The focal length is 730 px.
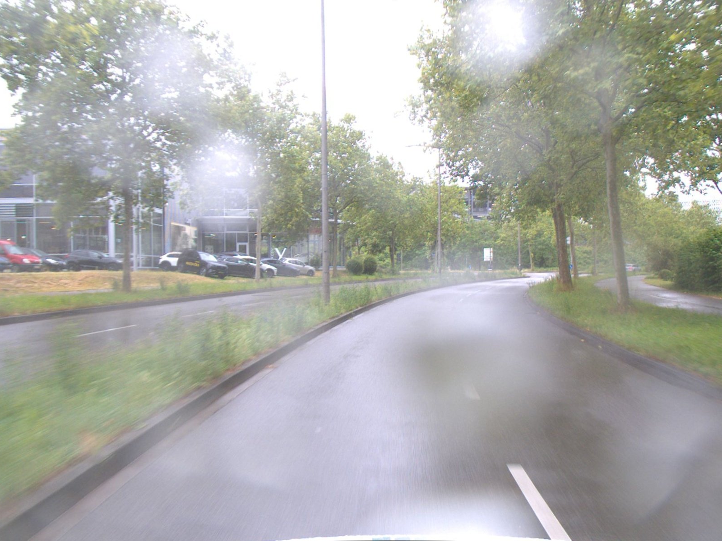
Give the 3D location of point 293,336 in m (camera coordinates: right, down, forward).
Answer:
(-1.25, 1.16, 13.67)

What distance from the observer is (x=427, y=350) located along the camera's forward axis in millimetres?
13479

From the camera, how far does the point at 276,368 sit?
35.7ft

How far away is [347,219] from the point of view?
72.6 meters

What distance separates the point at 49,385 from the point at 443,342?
9116mm

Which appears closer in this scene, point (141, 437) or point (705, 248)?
point (141, 437)

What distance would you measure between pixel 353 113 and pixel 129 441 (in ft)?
178

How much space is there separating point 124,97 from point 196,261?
90.2 feet

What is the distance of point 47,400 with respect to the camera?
21.2ft

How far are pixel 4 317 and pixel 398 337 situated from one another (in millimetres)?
10256

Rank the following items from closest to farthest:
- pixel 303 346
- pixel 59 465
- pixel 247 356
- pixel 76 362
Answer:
pixel 59 465
pixel 76 362
pixel 247 356
pixel 303 346

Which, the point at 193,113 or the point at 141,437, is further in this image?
the point at 193,113

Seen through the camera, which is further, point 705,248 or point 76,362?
point 705,248

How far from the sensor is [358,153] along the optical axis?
60306mm

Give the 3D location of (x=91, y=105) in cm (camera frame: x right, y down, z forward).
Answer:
(-1011, -591, 2779)

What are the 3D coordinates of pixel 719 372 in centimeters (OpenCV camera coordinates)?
(474, 128, 945)

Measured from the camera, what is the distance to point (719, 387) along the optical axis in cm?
908

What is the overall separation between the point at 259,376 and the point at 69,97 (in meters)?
19.9

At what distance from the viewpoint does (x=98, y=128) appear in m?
25.9

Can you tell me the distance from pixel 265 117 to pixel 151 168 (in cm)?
1443

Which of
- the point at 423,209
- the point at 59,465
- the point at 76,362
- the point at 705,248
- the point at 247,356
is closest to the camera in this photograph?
the point at 59,465

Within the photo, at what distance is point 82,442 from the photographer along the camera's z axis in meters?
5.30

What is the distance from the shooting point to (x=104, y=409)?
20.7 ft
